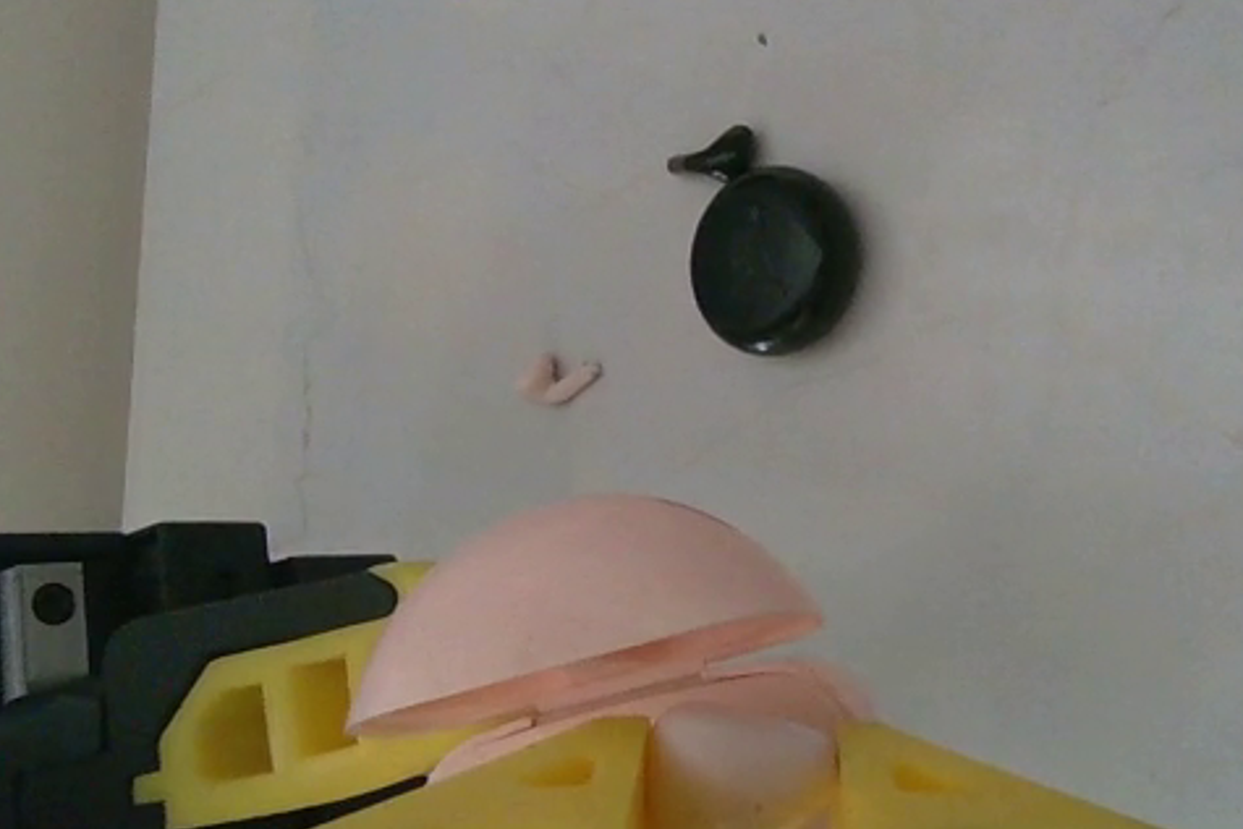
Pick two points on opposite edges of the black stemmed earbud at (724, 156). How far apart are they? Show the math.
Real size ≈ 2.1 cm
Edge pixels: (692, 174), (757, 140)
Size in the image = sqrt((757 - 692)^2 + (174 - 140)^2) = 73 px
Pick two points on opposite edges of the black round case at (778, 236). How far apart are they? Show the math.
Real size ≈ 4.5 cm
Edge pixels: (693, 253), (857, 221)
Size in the image = sqrt((857 - 693)^2 + (253 - 221)^2) = 167 px
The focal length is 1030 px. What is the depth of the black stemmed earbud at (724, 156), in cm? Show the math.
Depth = focal length * real size / size in the image = 1030 * 2.1 / 73 = 29.6 cm
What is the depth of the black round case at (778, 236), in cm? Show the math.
Depth = focal length * real size / size in the image = 1030 * 4.5 / 167 = 27.8 cm
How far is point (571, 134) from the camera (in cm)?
33.8
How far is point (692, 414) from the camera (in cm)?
30.2
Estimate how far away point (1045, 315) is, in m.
0.23
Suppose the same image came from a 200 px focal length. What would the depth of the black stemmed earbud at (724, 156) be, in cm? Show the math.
Depth = focal length * real size / size in the image = 200 * 2.1 / 73 = 5.8 cm
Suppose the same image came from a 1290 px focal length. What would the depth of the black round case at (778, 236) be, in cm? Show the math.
Depth = focal length * real size / size in the image = 1290 * 4.5 / 167 = 34.8 cm
